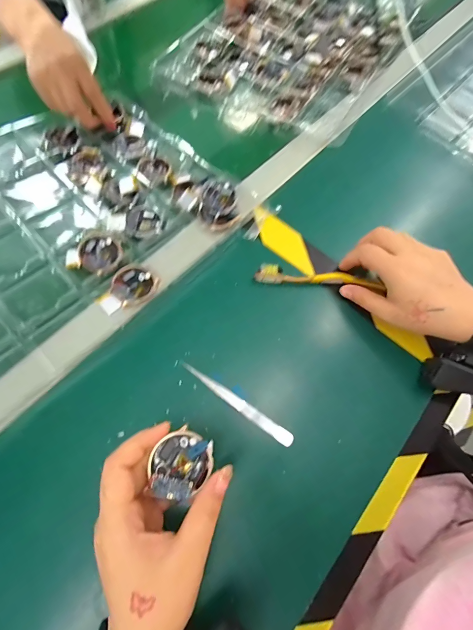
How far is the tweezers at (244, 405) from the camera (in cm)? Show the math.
Edges: (184, 362), (292, 443)
Real size parallel to the image plane ≈ 12.8 cm
Size in pixels = sqrt((292 - 184)^2 + (443 - 362)^2) = 135 px
Focal length ≈ 320 px
Depth = focal length * real size / size in pixels = 320 * 12.8 / 135 = 30.3 cm
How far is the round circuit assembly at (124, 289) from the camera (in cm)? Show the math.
Edges: (106, 314), (150, 270)
Real size parallel to the image plane ≈ 6.4 cm
Size in pixels = sqrt((150 - 106)^2 + (314 - 270)^2) = 62 px
Depth = focal length * real size / size in pixels = 320 * 6.4 / 62 = 33.0 cm
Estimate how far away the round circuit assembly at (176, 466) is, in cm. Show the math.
Edges: (183, 426), (182, 506)
Real size parallel to the image plane ≈ 5.7 cm
Size in pixels = sqrt((183 - 182)^2 + (506 - 426)^2) = 80 px
Depth = focal length * real size / size in pixels = 320 * 5.7 / 80 = 22.8 cm
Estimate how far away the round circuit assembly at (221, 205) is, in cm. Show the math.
Edges: (218, 179), (218, 231)
Real size parallel to the image plane ≈ 6.1 cm
Size in pixels = 231 - 179 = 52 px
Depth = focal length * real size / size in pixels = 320 * 6.1 / 52 = 37.5 cm
